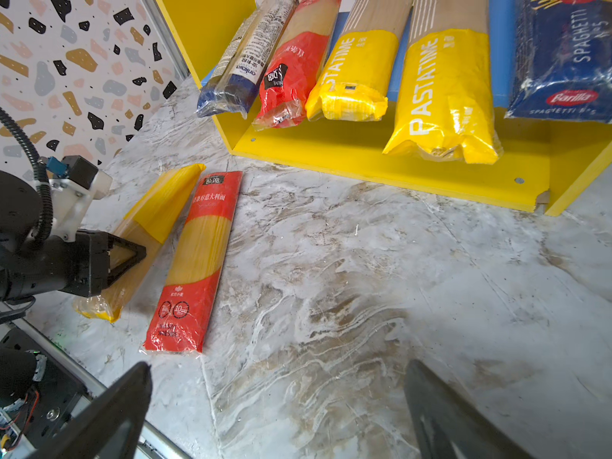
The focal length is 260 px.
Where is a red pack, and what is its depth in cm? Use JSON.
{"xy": [175, 333], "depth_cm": 32.2}
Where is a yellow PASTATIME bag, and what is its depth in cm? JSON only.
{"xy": [349, 93], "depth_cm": 25.1}
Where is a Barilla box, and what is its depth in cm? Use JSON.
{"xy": [578, 72], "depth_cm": 18.4}
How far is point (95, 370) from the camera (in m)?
0.355
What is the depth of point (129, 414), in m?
0.081
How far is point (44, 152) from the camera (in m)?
0.583
